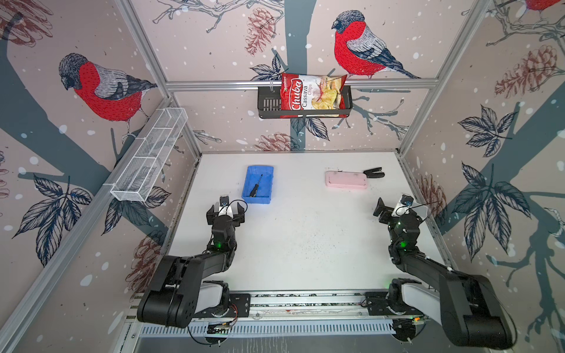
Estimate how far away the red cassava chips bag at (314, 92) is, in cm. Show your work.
Opposite edges: (314, 74), (314, 109)
Actual size: about 13.7 cm
Size in the image = 109 - 74 = 35 px
Focal length: about 210 px
Distance from the camera = focal length * actual size / size in the image = 210 * 13.7 / 35 = 82.2 cm
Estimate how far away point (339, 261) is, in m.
0.85
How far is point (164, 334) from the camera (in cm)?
70.5
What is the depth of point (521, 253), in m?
0.63
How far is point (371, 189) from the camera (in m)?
1.06
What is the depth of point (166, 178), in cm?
98.3
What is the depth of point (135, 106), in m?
0.80
